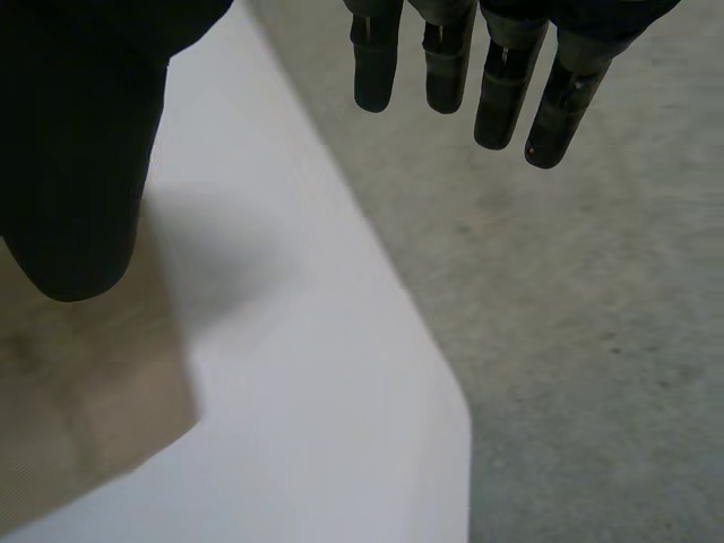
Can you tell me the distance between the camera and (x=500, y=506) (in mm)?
687

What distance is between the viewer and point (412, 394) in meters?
0.49

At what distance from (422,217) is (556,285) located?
0.627 ft

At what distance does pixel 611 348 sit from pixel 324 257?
1.320 feet

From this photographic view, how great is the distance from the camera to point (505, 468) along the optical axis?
66.5cm

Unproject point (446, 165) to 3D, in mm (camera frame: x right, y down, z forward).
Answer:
(111, -128, 558)

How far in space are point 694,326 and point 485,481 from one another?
0.36m

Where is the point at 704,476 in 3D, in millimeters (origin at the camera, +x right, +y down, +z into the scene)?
(463, 280, 591)

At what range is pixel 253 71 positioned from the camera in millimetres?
492

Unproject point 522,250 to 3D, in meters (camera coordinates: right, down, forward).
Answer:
(0.208, -0.022, 0.565)

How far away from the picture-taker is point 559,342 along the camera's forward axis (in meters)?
0.59

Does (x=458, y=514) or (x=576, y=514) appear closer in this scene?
(x=458, y=514)

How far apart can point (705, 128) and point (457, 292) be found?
12.95 inches

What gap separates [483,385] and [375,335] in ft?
0.83

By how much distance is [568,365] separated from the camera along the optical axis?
1.948 ft

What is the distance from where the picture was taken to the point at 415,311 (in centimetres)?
61.4

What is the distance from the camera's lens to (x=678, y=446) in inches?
23.11

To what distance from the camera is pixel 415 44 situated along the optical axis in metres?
0.53

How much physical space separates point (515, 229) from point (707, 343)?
272 millimetres
